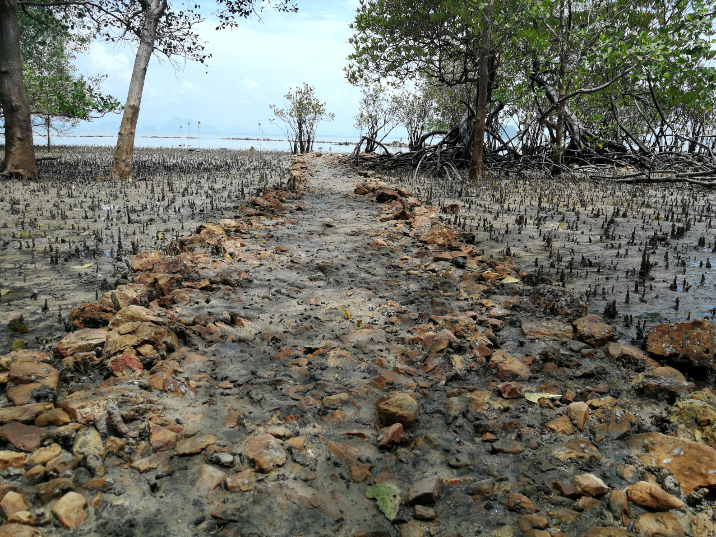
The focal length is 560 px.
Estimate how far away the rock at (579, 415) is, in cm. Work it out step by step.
Edges: (580, 401), (580, 430)
Real span ~ 9.7 cm
Span in pixels = 430 - 401 = 29 px
Distance = focal length * real span / span in pixels = 560 * 9.7 / 29 = 187.3 cm
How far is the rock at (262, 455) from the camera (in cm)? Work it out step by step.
Edges: (252, 436), (273, 470)
Real span ~ 12.0 cm
Span in pixels = sqrt((273 - 252)**2 + (470 - 436)**2) = 40 px
Distance = focal length * real span / span in pixels = 560 * 12.0 / 40 = 168.0 cm
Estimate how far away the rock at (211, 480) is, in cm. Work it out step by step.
Edges: (199, 469), (226, 476)
Real span ~ 7.0 cm
Span in pixels = sqrt((226 - 199)**2 + (476 - 469)**2) = 28 px
Distance = focal length * real span / span in pixels = 560 * 7.0 / 28 = 140.0 cm
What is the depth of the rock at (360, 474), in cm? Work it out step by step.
Edges: (350, 474), (371, 474)
Real span ~ 6.0 cm
Span in pixels = 371 - 350 = 21 px
Distance = focal length * real span / span in pixels = 560 * 6.0 / 21 = 160.0 cm
